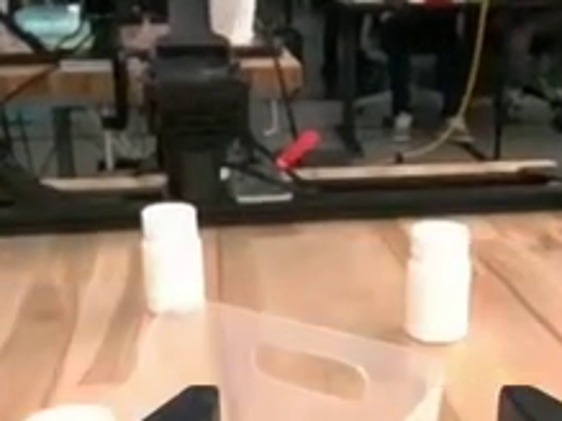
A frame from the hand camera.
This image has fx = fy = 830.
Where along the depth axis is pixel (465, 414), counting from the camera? approx. 44.0 centimetres
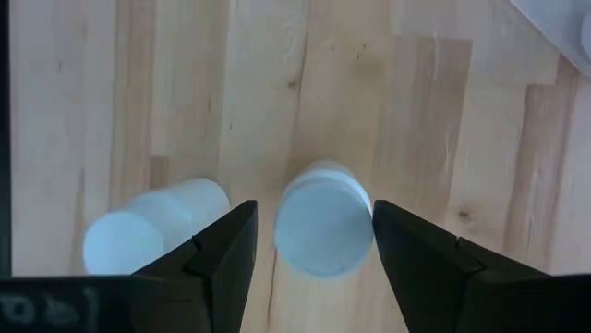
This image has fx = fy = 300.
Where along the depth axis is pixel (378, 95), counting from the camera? approx. 16.5 centimetres
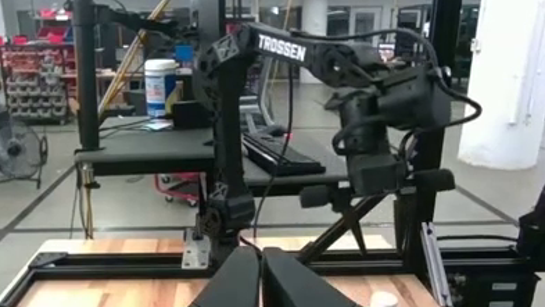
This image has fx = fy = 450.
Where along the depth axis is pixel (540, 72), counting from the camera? approx. 367.7 centimetres
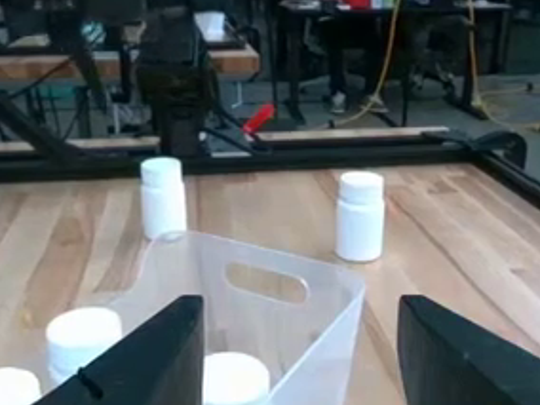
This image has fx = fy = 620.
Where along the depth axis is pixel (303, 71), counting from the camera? approx. 403.6 centimetres
